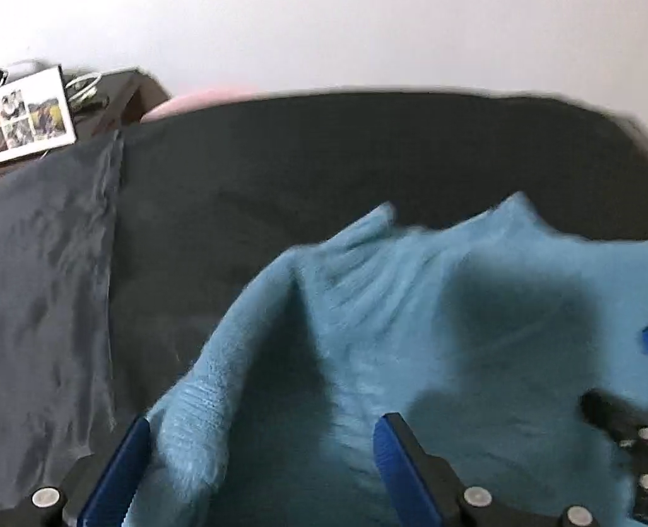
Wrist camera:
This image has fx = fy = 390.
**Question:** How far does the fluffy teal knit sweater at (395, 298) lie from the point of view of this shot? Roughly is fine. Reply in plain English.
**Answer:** 17 centimeters.

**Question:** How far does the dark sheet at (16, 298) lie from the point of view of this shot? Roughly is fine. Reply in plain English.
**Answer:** 19 centimeters.

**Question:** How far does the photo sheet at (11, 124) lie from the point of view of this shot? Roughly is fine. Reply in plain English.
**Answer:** 48 centimeters.

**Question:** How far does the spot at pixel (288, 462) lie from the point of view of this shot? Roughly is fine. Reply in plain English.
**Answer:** 14 centimeters.

